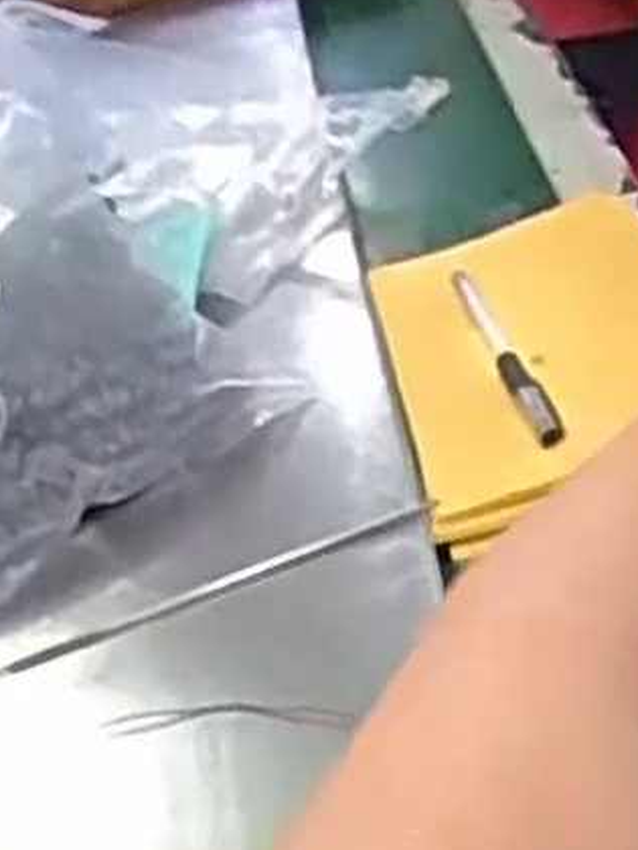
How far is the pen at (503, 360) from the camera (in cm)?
66.2
